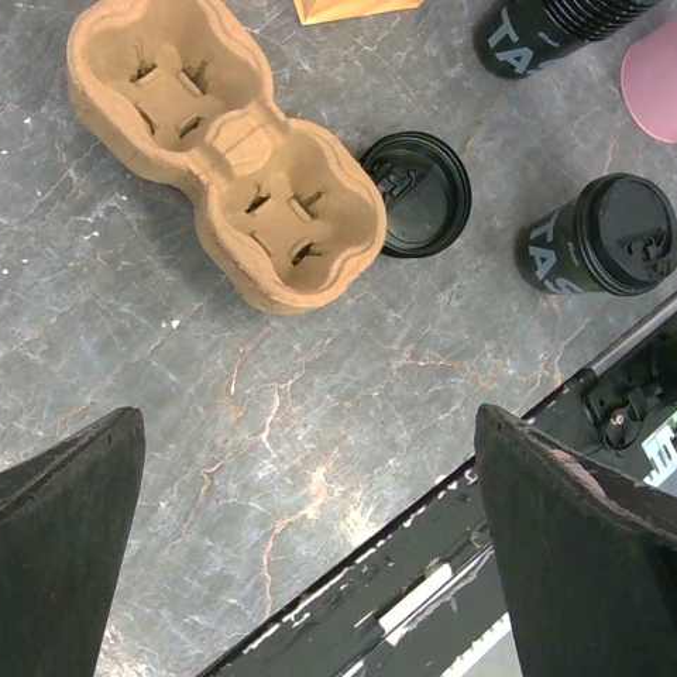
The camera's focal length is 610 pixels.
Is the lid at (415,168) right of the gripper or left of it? Right.
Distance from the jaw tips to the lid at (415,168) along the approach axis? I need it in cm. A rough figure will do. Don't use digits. Thirty-one centimetres.
